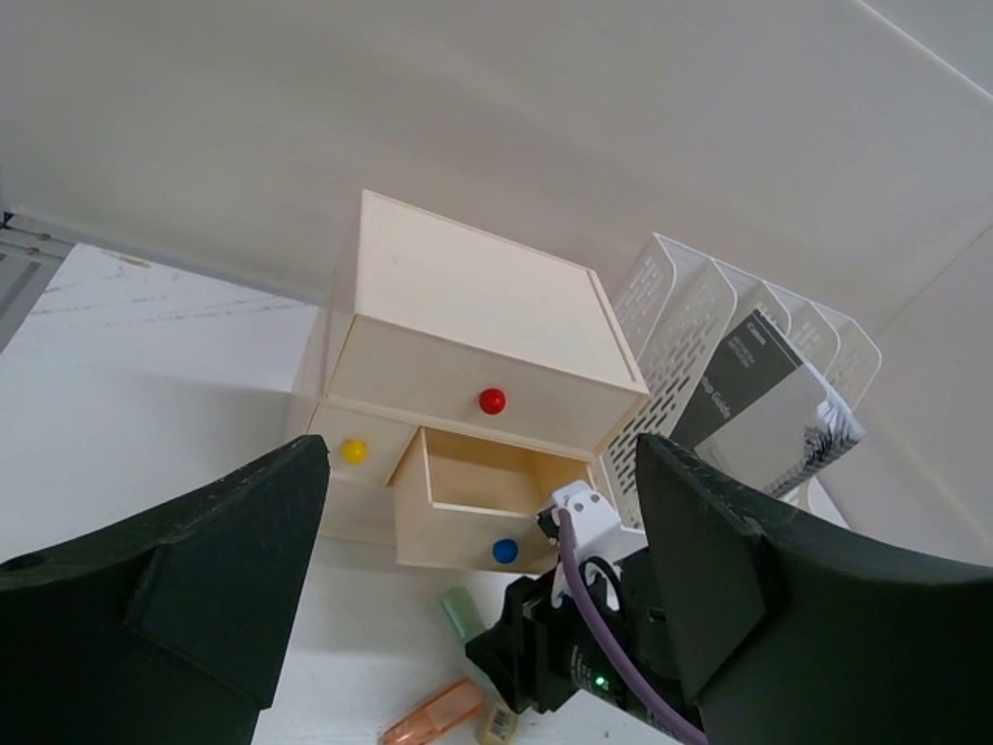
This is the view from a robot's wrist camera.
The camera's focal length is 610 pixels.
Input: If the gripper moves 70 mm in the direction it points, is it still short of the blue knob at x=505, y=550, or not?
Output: Yes.
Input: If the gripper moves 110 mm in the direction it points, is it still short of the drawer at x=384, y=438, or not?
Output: Yes.
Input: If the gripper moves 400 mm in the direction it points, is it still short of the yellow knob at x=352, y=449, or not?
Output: No.
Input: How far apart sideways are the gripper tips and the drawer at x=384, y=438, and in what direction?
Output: Left by 8.0 cm.
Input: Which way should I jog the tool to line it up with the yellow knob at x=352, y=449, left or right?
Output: Left.
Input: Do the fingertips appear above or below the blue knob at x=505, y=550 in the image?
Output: Above.
